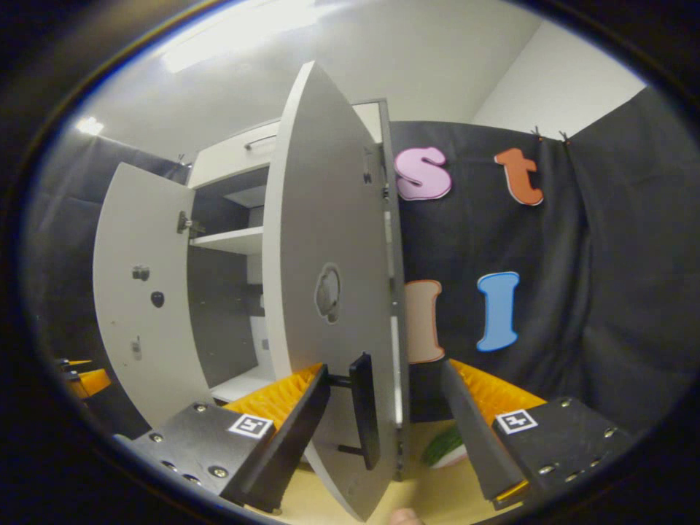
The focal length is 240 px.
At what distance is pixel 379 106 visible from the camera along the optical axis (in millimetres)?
385

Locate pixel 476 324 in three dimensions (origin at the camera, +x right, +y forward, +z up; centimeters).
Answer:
(38.8, 62.1, -22.1)

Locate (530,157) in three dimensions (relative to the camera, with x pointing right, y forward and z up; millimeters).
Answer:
(644, 585, 452)

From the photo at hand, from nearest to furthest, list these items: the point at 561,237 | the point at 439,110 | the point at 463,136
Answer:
the point at 561,237
the point at 463,136
the point at 439,110

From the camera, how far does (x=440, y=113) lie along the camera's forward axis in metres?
1.518

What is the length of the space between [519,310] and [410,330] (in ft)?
1.225

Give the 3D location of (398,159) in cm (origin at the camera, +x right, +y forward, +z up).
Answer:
(14.9, 68.6, 38.7)

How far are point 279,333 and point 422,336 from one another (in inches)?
24.50

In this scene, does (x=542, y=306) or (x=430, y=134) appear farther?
(x=430, y=134)

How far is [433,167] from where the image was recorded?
2.162 ft

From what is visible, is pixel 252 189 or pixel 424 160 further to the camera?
pixel 424 160

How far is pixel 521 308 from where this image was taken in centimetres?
59.0

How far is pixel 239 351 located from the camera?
0.598 m

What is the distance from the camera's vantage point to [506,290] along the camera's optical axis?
23.80 inches

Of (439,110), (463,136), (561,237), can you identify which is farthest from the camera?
(439,110)

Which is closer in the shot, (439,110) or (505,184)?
(505,184)

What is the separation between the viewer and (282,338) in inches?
4.79

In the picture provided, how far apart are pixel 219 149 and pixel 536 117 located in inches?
58.24

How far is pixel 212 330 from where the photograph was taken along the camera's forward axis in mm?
517

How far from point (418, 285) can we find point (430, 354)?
25.5cm

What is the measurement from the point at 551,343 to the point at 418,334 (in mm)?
516

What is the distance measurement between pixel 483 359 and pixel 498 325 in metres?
0.141

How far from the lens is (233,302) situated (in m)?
0.621
